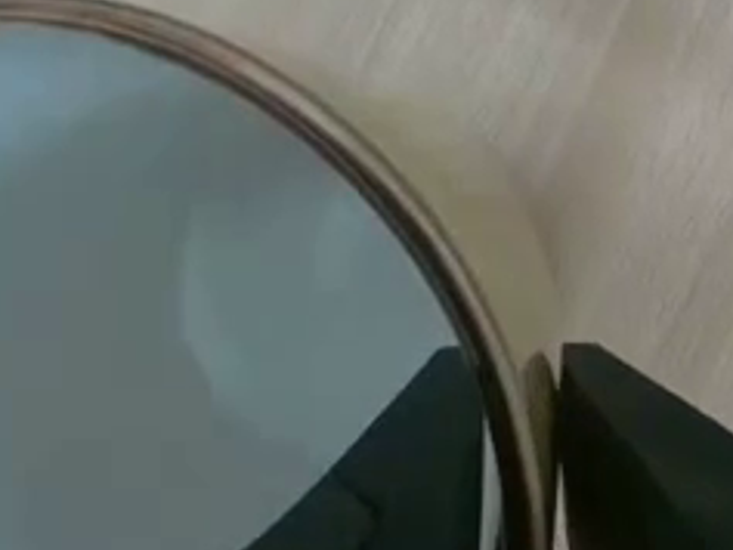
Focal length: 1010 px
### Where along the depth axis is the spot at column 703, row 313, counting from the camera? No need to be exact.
0.19 meters

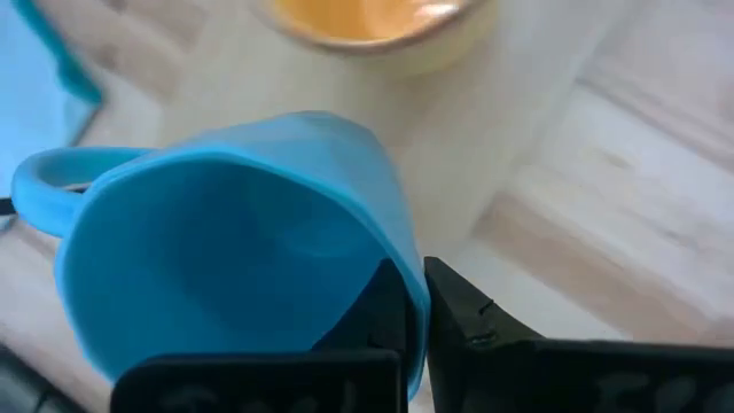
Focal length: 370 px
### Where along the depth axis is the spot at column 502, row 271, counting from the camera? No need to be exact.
0.24 meters

